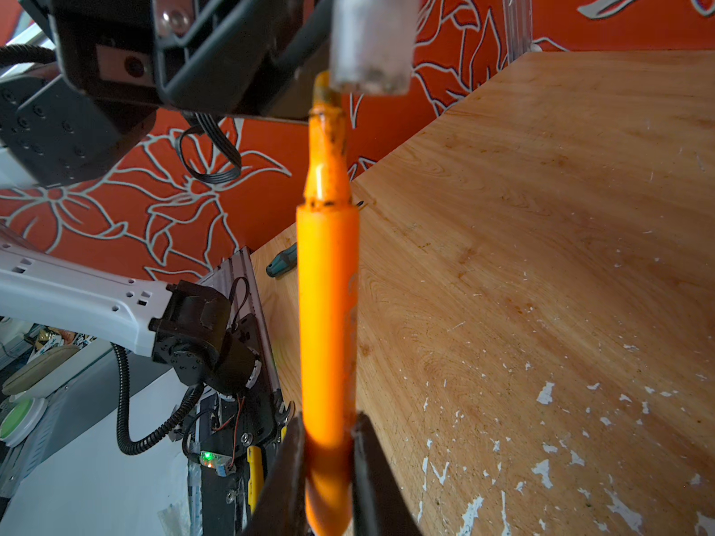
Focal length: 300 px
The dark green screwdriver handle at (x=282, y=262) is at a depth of 0.51 m.
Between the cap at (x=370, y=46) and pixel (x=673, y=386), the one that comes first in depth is the cap at (x=370, y=46).
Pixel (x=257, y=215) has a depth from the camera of 0.63 m.
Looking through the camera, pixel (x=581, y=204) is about 0.37 m away.
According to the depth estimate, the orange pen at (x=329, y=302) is 0.07 m from the camera.
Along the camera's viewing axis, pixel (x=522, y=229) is 0.38 m out.
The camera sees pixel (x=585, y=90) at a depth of 0.50 m.
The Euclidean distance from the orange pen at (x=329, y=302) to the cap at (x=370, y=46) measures 0.05 m.
